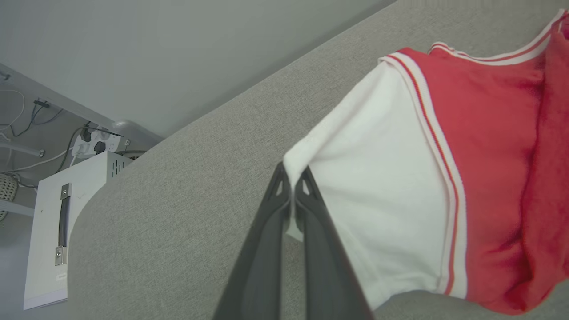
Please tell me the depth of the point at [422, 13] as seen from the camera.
The point at [422, 13] sits about 25.0 centimetres away.
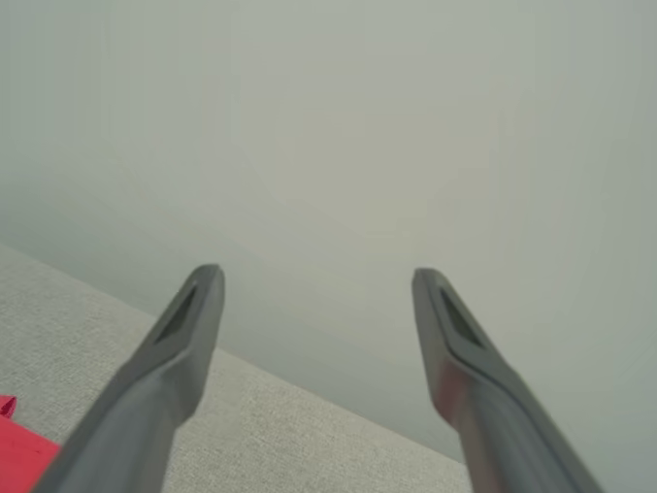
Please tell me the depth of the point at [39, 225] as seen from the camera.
The point at [39, 225] sits about 72.9 centimetres away.
